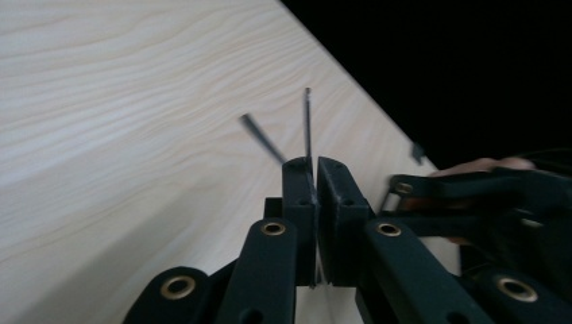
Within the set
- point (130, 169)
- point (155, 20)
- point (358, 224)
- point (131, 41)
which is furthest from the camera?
point (155, 20)

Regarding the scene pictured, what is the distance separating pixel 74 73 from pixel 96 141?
4.6cm

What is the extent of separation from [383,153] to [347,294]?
200mm

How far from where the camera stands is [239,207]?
7.16 inches

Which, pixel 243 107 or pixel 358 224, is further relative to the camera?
pixel 243 107

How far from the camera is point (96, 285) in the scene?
0.12m

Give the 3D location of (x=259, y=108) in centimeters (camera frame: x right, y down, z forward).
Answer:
(-2.3, -4.6, 25.1)

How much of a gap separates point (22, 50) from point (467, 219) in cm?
23.5

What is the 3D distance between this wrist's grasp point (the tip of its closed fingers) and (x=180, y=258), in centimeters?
7.9

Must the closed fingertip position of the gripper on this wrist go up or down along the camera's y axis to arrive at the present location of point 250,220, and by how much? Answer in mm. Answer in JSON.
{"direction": "down", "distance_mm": 29}

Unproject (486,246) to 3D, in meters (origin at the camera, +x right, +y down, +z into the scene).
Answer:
(0.090, 0.038, 0.131)

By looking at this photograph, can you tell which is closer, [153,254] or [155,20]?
[153,254]

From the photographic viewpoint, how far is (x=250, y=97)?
25.1 centimetres

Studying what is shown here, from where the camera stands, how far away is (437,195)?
132 mm

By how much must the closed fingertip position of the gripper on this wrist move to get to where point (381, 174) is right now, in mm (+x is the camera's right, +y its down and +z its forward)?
(93, 6, 204)

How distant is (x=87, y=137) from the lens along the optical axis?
148mm

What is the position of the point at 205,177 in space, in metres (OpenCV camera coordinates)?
(-0.049, 0.009, 0.179)

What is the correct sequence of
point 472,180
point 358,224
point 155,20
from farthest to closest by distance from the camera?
point 155,20 → point 472,180 → point 358,224

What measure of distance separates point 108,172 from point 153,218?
0.104ft

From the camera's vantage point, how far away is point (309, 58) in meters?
0.37

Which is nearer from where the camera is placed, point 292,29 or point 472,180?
point 472,180

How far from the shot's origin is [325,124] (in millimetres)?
305

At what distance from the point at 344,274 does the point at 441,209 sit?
86 millimetres

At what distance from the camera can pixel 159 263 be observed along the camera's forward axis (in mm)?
136

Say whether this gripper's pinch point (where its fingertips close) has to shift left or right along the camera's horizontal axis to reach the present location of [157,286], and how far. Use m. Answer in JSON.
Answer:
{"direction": "left", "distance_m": 0.033}

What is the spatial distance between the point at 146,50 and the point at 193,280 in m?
0.20

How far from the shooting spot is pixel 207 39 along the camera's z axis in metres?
0.26
